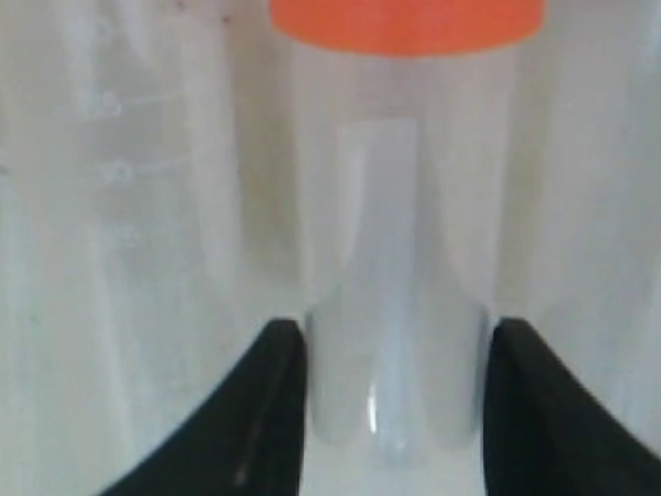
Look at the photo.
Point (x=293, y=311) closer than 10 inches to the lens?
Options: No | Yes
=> Yes
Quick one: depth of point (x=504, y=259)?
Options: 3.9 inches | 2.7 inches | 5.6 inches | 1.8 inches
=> 5.6 inches
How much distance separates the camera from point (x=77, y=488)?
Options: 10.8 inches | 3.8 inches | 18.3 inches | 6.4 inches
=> 6.4 inches
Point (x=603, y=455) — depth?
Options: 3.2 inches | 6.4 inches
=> 3.2 inches
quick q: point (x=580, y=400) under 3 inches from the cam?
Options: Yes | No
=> No
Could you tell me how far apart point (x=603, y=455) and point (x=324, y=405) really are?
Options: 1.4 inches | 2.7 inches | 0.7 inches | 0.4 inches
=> 2.7 inches
